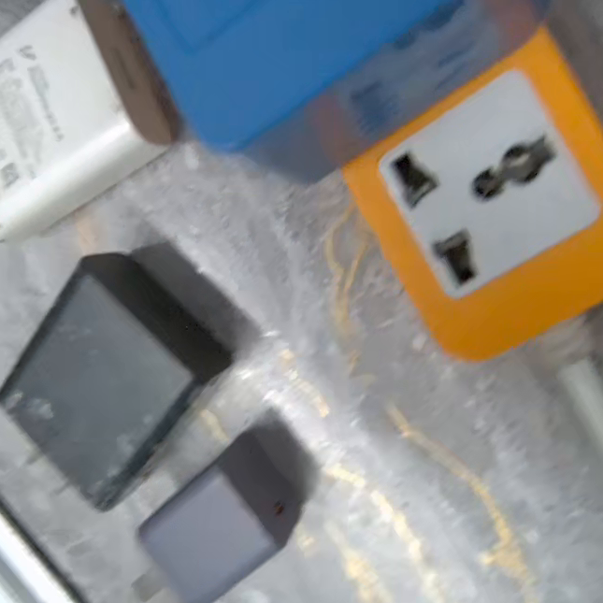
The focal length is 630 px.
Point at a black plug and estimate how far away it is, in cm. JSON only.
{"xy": [116, 373], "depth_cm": 17.0}
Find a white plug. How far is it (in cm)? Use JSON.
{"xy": [41, 122], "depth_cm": 17.0}
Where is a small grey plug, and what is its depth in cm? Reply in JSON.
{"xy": [222, 519], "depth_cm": 16.4}
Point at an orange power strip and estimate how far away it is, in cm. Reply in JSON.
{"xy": [499, 208], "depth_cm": 13.1}
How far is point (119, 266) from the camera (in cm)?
18.2
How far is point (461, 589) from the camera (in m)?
0.176
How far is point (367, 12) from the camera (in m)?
0.081
